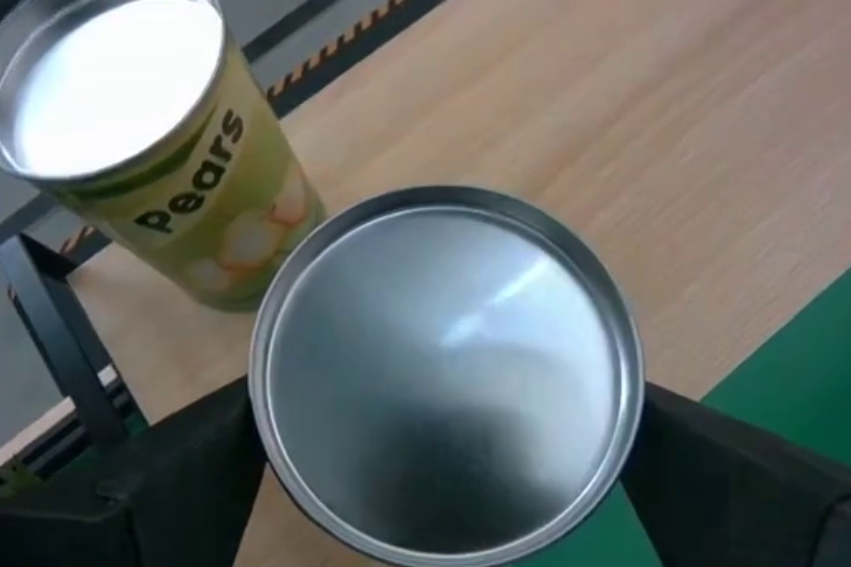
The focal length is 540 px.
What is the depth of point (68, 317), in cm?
18.6
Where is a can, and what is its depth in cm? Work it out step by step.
Position in the image: (446, 376)
Edge pixels: (249, 379), (642, 379)
Size in pixels = 642 - 249 = 393 px
Physical size ≈ 6.5 cm
Distance = focal length · physical size / size in pixels = 540 · 6.5 / 393 = 8.9 cm
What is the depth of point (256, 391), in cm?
9.0
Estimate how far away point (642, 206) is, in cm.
19.3
